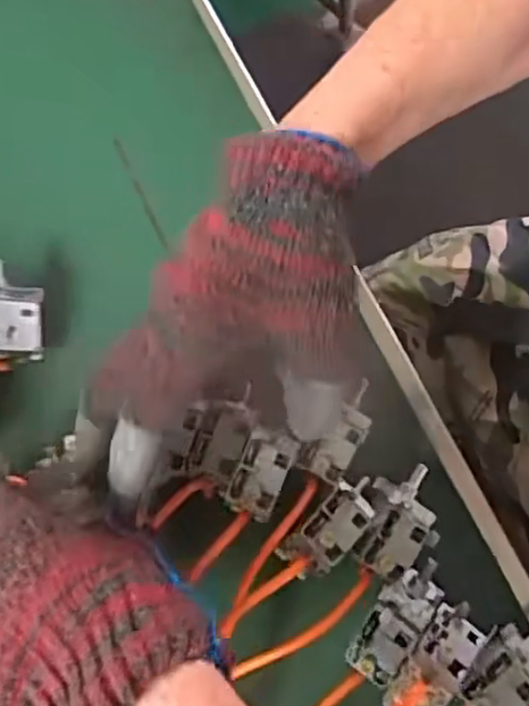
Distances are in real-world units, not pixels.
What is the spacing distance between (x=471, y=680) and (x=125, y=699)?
16.5 cm

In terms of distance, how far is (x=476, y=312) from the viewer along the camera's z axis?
478 mm

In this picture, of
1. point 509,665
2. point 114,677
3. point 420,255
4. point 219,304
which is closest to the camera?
point 114,677

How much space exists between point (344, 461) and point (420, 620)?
7.9 cm

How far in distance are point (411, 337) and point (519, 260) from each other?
96mm

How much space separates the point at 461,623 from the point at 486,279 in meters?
0.235

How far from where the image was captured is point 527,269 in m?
0.498

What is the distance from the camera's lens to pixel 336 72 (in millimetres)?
337

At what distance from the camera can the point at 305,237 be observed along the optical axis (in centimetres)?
31.3

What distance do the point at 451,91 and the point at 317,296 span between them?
0.134m

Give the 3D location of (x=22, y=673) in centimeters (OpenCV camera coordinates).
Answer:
(-8.2, 10.8, 27.9)

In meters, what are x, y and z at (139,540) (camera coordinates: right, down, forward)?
(-0.049, 0.073, 0.314)

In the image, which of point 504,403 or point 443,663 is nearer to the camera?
point 443,663

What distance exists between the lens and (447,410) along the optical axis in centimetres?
51.4

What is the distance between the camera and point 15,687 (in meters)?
0.279

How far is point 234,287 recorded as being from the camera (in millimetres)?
308

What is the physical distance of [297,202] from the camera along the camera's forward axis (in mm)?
315

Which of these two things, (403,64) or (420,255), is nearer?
(403,64)

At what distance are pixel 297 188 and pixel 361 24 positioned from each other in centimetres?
93.0

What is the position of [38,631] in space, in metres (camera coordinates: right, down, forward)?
(-0.077, 0.095, 0.280)

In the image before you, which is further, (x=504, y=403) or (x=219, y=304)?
(x=504, y=403)

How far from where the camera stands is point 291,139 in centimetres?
31.6

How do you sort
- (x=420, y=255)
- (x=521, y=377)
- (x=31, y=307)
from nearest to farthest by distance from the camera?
(x=31, y=307), (x=521, y=377), (x=420, y=255)
